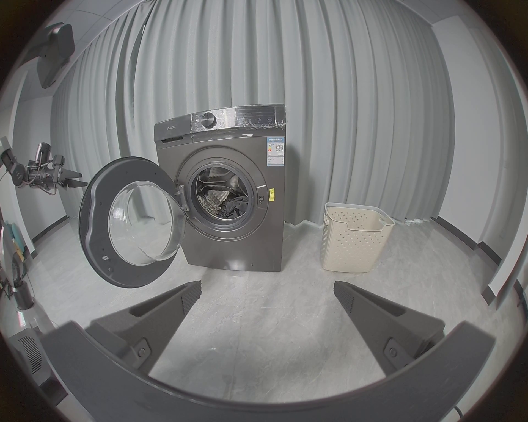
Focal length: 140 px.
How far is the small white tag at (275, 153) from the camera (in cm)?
55.5
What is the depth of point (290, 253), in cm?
97.3
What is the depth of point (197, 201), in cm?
70.9
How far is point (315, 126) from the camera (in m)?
0.987
